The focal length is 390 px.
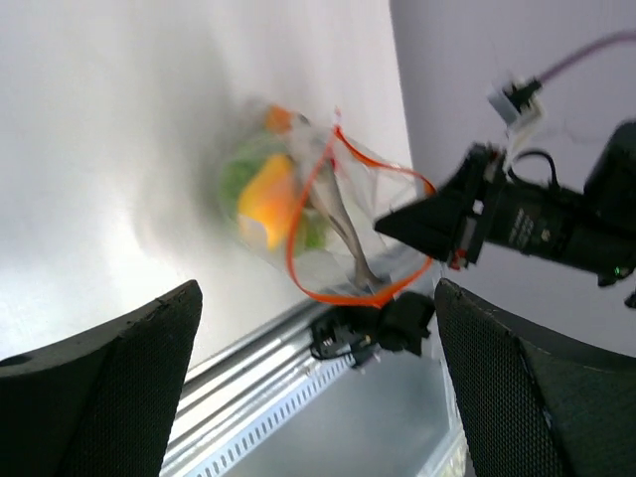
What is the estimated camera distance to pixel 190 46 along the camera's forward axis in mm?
425

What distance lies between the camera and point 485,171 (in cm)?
29.5

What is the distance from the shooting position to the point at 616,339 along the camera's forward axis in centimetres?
68.5

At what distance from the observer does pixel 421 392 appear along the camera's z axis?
0.83 metres

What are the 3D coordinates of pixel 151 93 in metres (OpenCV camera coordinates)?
(-0.172, -0.146, 0.400)

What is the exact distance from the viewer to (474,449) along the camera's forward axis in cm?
11.1

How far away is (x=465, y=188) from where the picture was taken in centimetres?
30.8

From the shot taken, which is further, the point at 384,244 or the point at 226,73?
the point at 384,244

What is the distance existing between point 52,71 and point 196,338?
30.4cm

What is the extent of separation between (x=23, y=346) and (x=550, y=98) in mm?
764

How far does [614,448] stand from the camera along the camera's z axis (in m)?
0.06

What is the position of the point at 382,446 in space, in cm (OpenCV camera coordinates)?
(12.4, 40.9, 74.0)

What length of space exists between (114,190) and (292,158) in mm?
181

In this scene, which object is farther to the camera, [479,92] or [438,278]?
[438,278]

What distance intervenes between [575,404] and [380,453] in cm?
77.9

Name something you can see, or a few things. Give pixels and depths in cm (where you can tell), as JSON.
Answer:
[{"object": "zipper", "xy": [345, 299]}, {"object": "bag", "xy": [283, 203], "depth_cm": 40.7}]

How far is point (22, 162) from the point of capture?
329 millimetres

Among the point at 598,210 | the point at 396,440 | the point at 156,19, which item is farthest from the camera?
the point at 396,440
